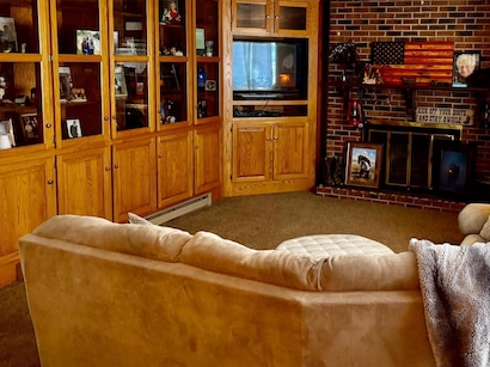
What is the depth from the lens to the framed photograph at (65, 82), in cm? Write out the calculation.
Opposite edges: (64, 66), (66, 101)
True size across the line of sight ≈ 26.3 cm
Size in the image = √((66 - 64)² + (101 - 66)²) = 35 px
Focal length ≈ 540 px
Distance from the camera = focal length × true size / size in the image = 540 × 26.3 / 35 = 405.8 cm
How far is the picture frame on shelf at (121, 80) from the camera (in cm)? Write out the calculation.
Opposite edges: (118, 65), (122, 95)
True size across the line of sight ≈ 25.6 cm
Size in the image = √((122 - 118)² + (95 - 65)²) = 30 px
Distance from the camera = focal length × true size / size in the image = 540 × 25.6 / 30 = 460.8 cm
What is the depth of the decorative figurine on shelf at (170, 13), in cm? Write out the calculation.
Opposite edges: (170, 0), (170, 24)
True size across the line of sight ≈ 23.5 cm
Size in the image = 24 - 0 = 24 px
Distance from the camera = focal length × true size / size in the image = 540 × 23.5 / 24 = 528.8 cm
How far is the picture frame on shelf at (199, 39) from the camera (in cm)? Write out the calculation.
Opposite edges: (199, 27), (200, 55)
True size across the line of sight ≈ 27.5 cm
Size in the image = √((200 - 199)² + (55 - 27)²) = 28 px
Distance from the camera = focal length × true size / size in the image = 540 × 27.5 / 28 = 530.4 cm
